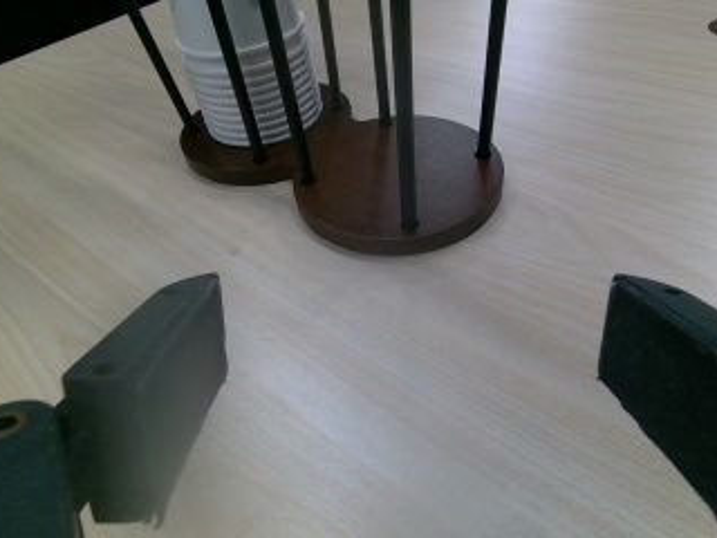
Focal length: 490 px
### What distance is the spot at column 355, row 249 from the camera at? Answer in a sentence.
From the viewpoint of this photo, the spot at column 355, row 249 is 22.5cm away.

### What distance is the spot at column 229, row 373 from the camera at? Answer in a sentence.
From the viewpoint of this photo, the spot at column 229, row 373 is 19.0cm away.

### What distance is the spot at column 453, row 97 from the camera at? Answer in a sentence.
From the viewpoint of this photo, the spot at column 453, row 97 is 31.8cm away.

